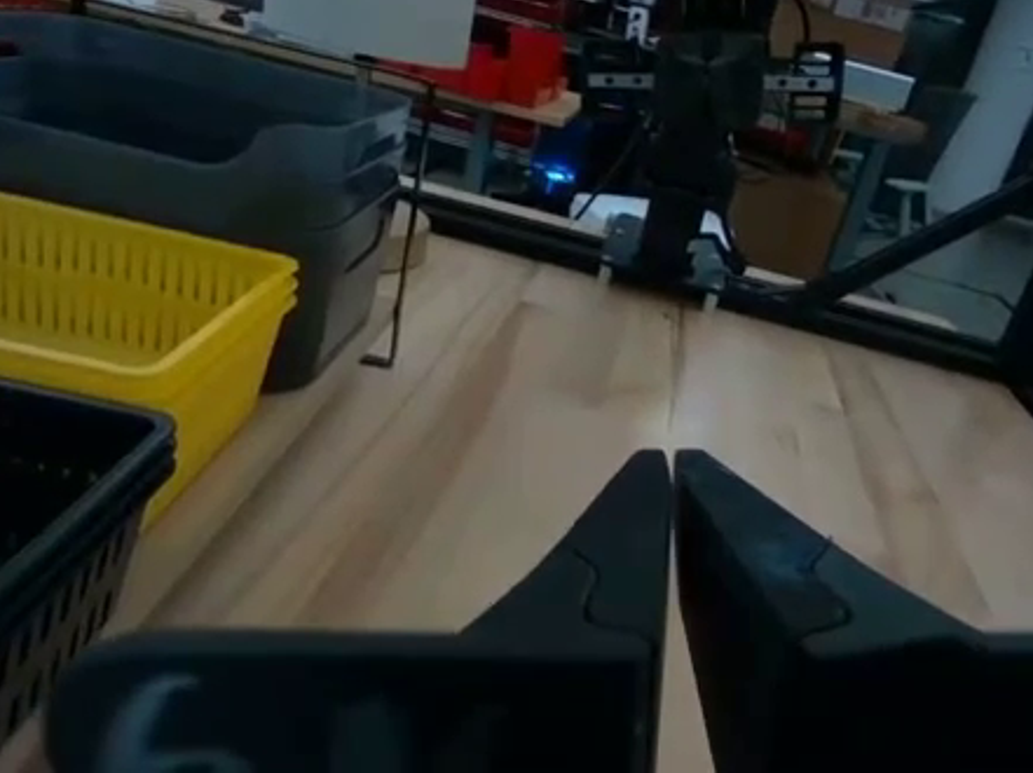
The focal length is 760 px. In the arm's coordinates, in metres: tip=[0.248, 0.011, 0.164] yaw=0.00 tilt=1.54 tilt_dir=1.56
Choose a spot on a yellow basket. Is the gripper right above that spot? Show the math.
Yellow basket: pixel (29, 291)
Spot straight below the gripper: below the image
Offset right in the image: about -0.247 m
Offset up in the image: about 0.217 m
Image right, in the arm's axes = (cos(yaw), sin(yaw)) = (cos(0.00), sin(0.00)) = (1.000, 0.000)
Image up, in the arm's axes = (-sin(yaw), cos(yaw)) = (0.000, 1.000)
Move = offset right * image right + offset up * image up = -0.247 * (1.000, 0.000) + 0.217 * (0.000, 1.000) = (-0.247, 0.217) m
New position = tip + move = (0.248, 0.011) + (-0.247, 0.217) = (0.001, 0.228) m
Distance to move = sqrt((-0.247)^2 + 0.217^2) = 0.329 m
Lined up (within 0.02 m)? 0.329 >= 0.02, so no
